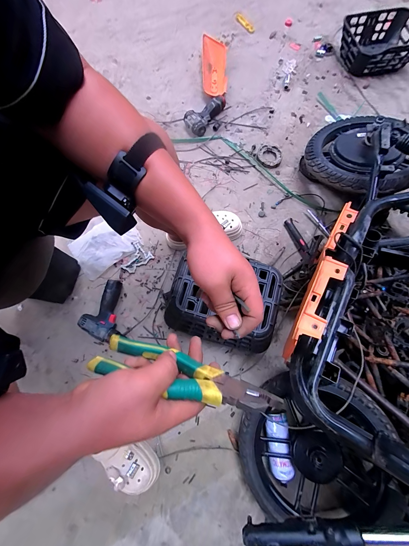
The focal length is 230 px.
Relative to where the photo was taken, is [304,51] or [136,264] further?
[304,51]

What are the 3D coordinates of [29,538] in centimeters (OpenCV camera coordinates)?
(-52.3, 79.2, 68.1)

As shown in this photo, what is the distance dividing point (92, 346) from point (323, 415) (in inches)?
30.60

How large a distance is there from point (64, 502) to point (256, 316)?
2.985 feet

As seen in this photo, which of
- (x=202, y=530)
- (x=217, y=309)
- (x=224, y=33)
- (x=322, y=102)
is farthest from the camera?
(x=224, y=33)

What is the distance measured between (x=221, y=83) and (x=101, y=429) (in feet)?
4.463

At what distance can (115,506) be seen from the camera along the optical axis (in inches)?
25.85

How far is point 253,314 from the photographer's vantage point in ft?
0.809

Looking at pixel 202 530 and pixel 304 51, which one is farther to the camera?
pixel 304 51

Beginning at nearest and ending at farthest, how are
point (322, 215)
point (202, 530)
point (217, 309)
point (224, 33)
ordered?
point (217, 309), point (202, 530), point (322, 215), point (224, 33)

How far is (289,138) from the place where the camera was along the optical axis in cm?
102.6

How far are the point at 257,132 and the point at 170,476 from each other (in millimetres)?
1347

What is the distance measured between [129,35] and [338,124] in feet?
4.124

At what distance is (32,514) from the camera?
683 mm

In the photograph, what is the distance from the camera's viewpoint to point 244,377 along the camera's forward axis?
0.745 meters

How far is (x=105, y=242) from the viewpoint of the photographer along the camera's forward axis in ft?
2.912

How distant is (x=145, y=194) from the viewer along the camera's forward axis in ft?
0.882

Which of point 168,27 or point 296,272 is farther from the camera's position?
point 168,27

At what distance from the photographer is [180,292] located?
1.973 ft

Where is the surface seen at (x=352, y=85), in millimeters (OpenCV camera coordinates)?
(711, -901, 1095)

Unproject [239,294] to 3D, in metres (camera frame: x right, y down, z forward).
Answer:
(0.039, 0.024, 0.251)

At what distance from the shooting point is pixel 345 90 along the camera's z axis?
1.085m

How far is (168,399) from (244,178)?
36.70 inches
